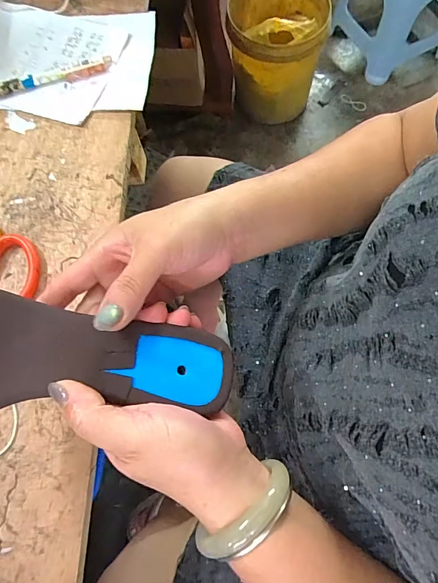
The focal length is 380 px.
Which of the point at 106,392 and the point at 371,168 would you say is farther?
the point at 371,168

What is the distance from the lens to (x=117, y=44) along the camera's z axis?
428 mm

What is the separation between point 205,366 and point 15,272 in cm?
21.2

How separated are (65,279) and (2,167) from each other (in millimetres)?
201

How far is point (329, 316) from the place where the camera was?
298 millimetres

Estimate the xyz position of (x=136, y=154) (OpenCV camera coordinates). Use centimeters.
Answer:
(-9.4, -15.7, 45.3)

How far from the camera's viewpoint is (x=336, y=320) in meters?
0.287

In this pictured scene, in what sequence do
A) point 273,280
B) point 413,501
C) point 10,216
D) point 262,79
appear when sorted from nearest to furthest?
1. point 413,501
2. point 10,216
3. point 273,280
4. point 262,79

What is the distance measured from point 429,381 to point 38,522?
29.4 centimetres

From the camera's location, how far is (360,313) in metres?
0.253

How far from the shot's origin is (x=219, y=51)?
3.493 feet

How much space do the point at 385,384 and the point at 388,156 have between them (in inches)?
7.89

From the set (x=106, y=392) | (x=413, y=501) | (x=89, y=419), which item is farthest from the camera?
(x=106, y=392)

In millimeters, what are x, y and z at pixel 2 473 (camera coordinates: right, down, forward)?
(-168, 143, 305)

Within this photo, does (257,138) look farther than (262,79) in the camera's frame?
Yes

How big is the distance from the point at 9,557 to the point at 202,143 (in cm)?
118.9

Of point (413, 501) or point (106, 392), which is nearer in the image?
point (413, 501)

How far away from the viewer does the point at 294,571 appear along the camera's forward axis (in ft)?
0.689

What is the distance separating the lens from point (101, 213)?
0.369 m

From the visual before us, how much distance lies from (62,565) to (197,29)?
110.7 centimetres

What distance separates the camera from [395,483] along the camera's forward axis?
7.13 inches

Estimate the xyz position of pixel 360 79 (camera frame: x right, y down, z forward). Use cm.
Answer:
(47.5, -70.8, 127.5)

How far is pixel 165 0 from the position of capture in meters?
0.937
